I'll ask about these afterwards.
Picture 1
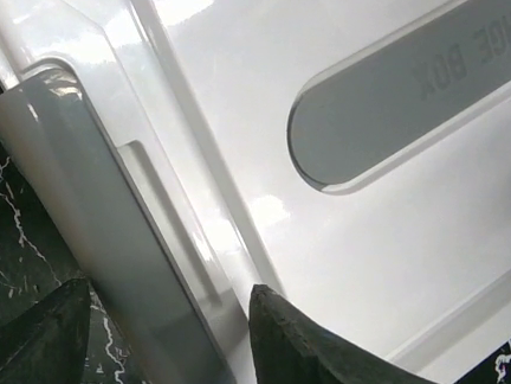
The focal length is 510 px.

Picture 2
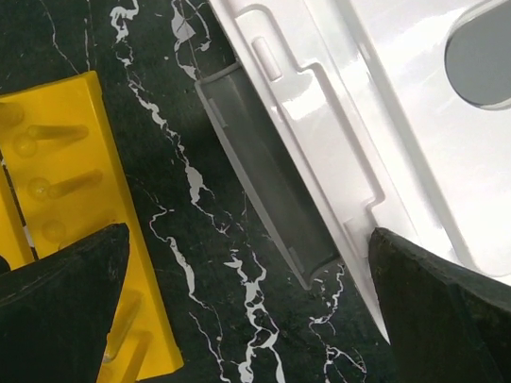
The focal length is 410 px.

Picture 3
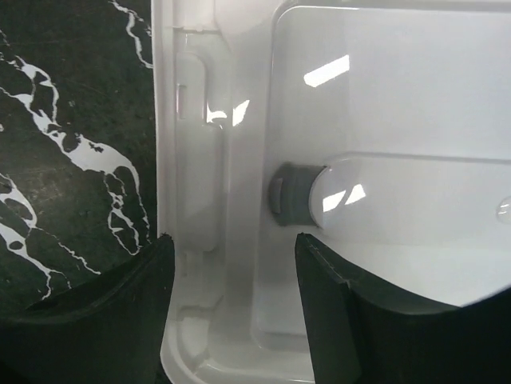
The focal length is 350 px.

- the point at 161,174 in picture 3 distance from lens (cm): 15.2
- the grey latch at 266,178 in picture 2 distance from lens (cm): 16.7
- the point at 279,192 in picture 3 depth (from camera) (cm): 15.1
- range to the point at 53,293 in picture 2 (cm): 9.5
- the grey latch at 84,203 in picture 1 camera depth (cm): 12.1
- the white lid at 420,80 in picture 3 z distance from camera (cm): 13.6
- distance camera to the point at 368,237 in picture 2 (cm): 15.5
